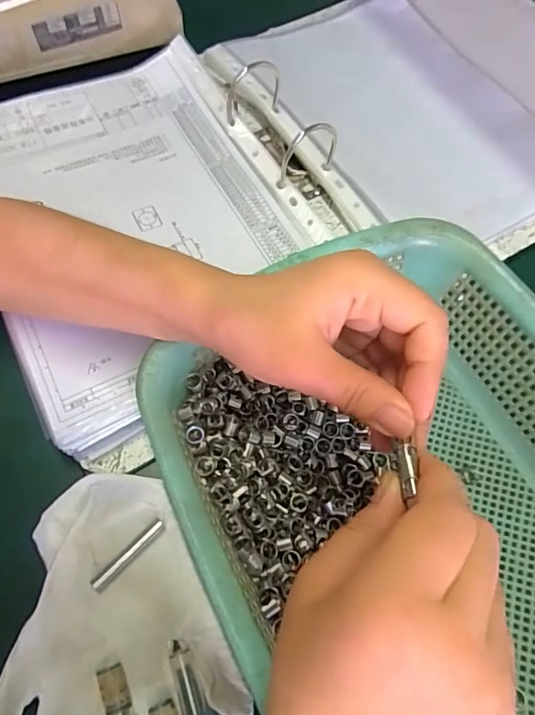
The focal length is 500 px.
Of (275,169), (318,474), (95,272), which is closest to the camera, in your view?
(95,272)

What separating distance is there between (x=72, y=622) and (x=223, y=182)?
1.049 feet

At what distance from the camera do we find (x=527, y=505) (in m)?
0.314

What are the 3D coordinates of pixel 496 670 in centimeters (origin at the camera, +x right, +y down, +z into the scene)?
(7.1, 9.8, 16.3)

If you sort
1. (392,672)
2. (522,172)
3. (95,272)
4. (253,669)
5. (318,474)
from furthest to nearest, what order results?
(522,172), (318,474), (95,272), (253,669), (392,672)

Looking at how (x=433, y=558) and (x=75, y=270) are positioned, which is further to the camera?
(x=75, y=270)

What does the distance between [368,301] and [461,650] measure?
0.406ft

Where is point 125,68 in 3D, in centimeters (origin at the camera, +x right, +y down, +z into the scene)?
(-13.1, -26.3, 44.6)

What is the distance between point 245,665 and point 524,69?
57.1cm

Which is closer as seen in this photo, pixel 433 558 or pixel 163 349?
pixel 433 558

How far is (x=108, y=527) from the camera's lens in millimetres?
293

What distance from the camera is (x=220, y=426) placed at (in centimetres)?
28.8

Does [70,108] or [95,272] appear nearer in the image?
[95,272]

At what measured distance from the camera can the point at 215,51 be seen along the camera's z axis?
1.531 feet

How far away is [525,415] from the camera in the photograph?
1.034 feet

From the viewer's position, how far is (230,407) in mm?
301

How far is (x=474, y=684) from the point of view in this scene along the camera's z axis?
0.155 meters

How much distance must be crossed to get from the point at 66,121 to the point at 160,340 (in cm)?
26.1

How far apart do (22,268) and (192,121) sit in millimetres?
227

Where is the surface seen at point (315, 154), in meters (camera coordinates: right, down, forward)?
(0.038, -0.166, 0.412)

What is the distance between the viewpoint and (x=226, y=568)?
9.05 inches

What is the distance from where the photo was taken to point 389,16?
20.60 inches
